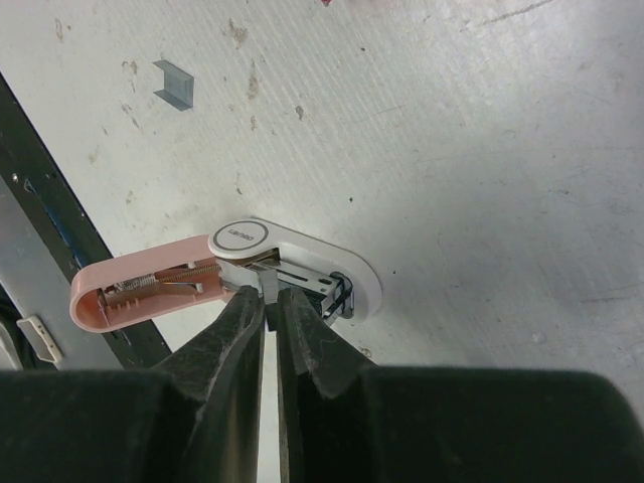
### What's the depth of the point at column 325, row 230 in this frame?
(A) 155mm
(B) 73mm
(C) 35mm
A

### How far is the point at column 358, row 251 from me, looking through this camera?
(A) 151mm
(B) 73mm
A

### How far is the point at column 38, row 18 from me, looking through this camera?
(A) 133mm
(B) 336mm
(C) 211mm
C

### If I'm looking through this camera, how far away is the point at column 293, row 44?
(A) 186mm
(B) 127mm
B

